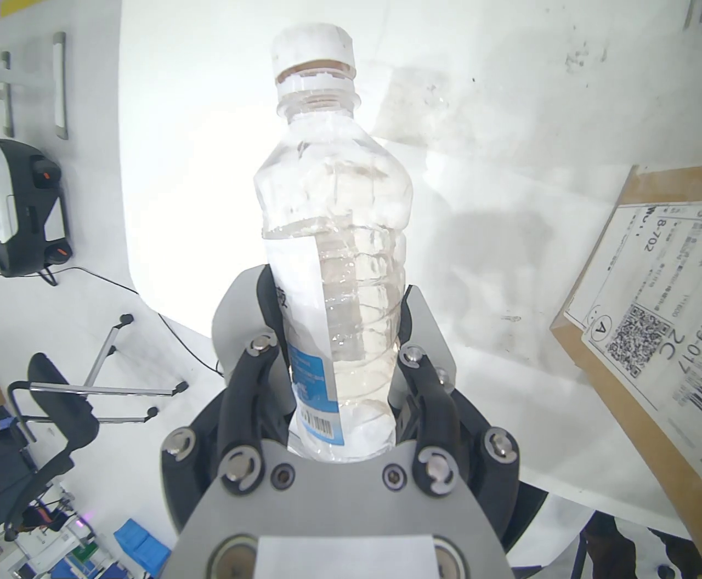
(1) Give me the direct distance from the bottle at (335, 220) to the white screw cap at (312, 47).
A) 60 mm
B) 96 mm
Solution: A) 60 mm
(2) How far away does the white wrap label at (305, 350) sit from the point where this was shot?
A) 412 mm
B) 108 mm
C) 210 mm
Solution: B) 108 mm
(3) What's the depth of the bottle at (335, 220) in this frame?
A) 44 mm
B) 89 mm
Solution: B) 89 mm
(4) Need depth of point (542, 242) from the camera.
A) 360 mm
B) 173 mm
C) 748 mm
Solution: B) 173 mm
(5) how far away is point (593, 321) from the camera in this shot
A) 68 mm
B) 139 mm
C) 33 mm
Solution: B) 139 mm
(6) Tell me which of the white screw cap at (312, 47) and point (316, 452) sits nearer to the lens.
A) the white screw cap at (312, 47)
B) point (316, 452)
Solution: A) the white screw cap at (312, 47)
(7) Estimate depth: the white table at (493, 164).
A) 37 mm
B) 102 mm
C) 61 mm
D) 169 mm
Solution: D) 169 mm
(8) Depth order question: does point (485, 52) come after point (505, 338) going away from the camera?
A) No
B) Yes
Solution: A) No
